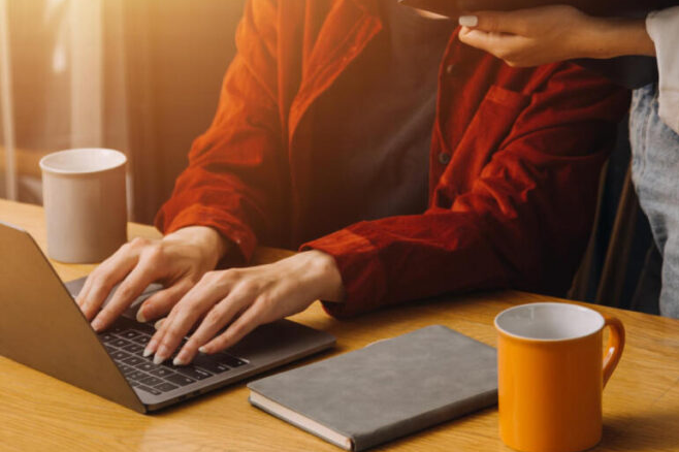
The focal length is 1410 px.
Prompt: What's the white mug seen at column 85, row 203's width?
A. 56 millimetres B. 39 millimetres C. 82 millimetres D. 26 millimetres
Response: C

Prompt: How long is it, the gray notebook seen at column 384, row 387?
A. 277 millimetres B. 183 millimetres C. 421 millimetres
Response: B

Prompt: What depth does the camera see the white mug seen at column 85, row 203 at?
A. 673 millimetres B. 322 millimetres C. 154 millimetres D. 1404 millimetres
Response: D

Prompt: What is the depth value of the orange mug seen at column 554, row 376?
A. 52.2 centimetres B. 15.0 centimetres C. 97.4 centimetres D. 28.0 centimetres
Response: C

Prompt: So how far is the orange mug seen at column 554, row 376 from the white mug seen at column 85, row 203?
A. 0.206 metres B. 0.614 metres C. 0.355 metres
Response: B

